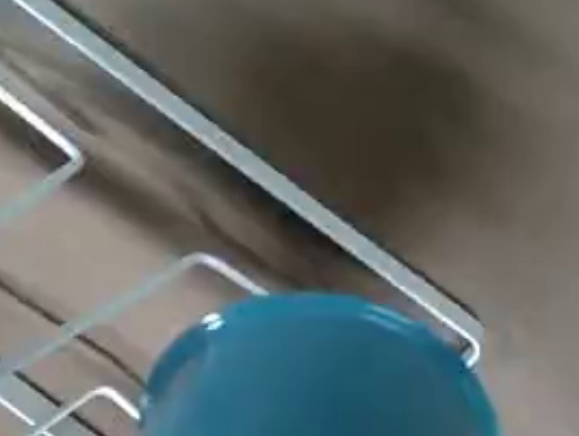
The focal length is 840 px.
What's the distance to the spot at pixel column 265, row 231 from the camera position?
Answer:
27.0 cm
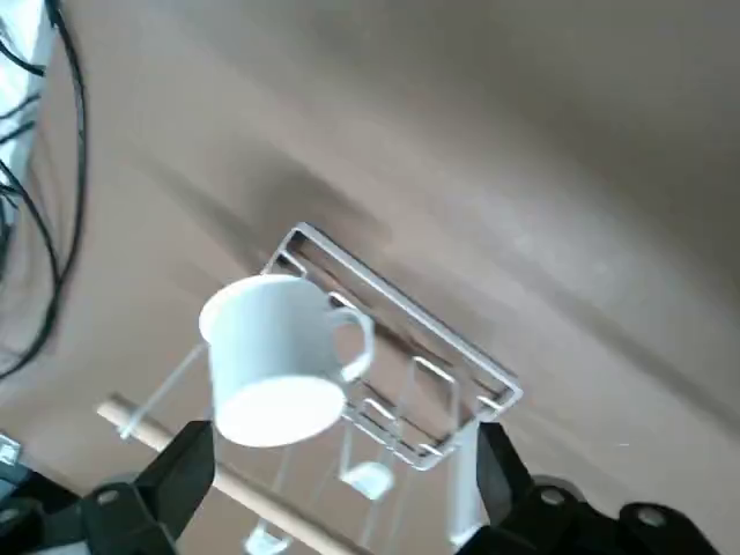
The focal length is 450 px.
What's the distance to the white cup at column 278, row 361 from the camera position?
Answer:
21.3 cm
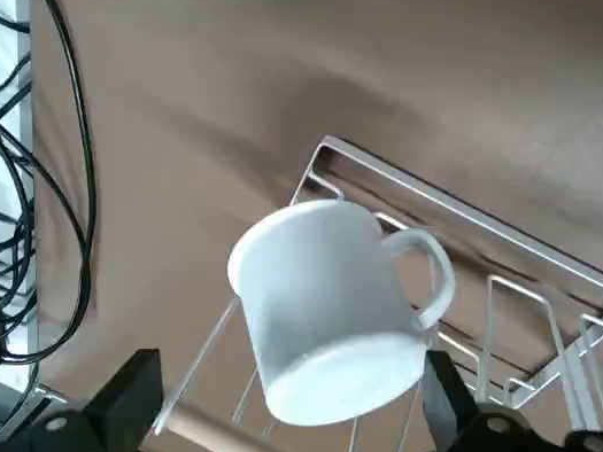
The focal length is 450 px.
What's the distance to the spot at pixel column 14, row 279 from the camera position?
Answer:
45.1 cm
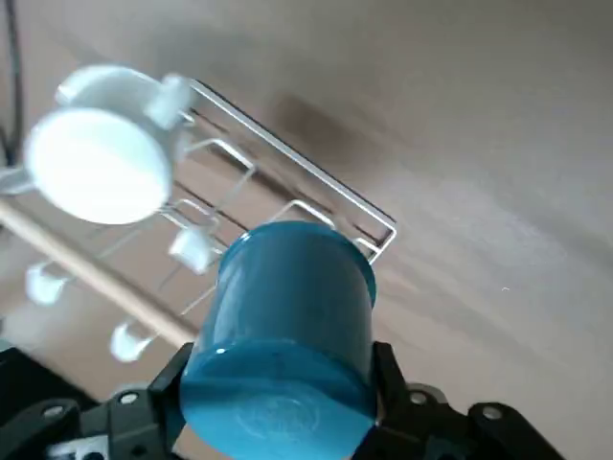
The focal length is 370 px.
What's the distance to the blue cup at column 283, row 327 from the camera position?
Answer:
11.4 cm
